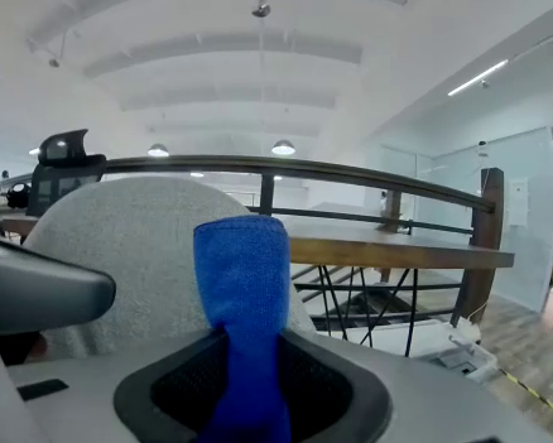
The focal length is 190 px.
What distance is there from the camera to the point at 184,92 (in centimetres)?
372.7

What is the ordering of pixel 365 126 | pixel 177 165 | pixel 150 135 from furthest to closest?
pixel 150 135 → pixel 365 126 → pixel 177 165

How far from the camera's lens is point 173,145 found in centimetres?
556.2

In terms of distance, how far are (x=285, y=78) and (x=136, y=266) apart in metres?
4.52

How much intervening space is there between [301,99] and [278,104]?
0.55 m

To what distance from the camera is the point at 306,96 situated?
4013 mm

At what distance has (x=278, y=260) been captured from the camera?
0.353ft

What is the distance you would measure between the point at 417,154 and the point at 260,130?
394.2 cm

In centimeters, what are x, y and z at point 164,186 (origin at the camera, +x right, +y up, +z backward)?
(-10.6, 3.6, -16.5)

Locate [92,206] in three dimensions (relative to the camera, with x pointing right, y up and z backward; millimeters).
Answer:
(-187, 20, -146)

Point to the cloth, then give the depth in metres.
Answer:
[244,331], 0.092 metres

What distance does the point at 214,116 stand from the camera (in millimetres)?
4647

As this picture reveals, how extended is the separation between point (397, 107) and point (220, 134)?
4.67 meters

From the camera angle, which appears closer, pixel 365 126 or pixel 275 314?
pixel 275 314

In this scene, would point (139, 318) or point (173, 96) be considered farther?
point (173, 96)

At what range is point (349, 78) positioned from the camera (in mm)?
3309

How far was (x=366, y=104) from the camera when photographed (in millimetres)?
2792

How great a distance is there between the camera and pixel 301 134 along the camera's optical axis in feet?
17.65
